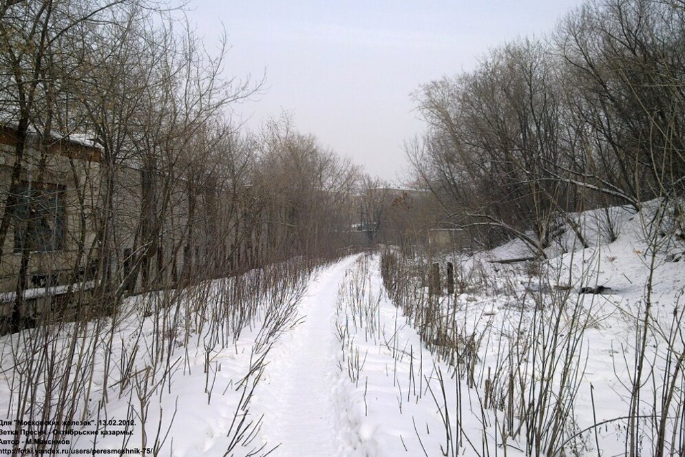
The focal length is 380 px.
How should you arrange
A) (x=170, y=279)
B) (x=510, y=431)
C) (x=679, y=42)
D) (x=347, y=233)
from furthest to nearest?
(x=347, y=233), (x=679, y=42), (x=170, y=279), (x=510, y=431)

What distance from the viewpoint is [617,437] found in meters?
3.20

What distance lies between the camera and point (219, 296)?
603 centimetres

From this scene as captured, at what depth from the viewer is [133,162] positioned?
6.74 m

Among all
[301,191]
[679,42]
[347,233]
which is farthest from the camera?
[347,233]

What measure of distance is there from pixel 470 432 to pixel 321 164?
26.7 meters

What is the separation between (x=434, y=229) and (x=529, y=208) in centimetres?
758

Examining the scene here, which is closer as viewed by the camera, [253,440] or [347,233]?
[253,440]

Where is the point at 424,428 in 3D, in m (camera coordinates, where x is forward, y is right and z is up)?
(3.02, 0.64, -1.57)

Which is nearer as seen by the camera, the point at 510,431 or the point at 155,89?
the point at 510,431

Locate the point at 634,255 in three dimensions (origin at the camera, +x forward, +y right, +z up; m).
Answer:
(9.83, 7.46, -0.70)

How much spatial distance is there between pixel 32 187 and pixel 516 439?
21.8 feet

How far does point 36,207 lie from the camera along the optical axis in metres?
5.43

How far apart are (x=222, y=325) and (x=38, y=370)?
2744 mm

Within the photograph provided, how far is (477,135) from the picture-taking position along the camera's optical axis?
14.6 metres

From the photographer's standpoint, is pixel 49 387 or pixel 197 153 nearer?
pixel 49 387

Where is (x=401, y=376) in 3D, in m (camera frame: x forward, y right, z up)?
(4.21, 0.65, -1.62)

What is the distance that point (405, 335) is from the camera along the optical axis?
6.05 metres

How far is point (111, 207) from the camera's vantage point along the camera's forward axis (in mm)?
3691

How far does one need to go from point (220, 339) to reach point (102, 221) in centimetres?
283

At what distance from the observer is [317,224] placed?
18.4 metres

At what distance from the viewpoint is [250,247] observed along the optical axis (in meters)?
7.72

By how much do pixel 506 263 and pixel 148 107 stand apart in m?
12.9
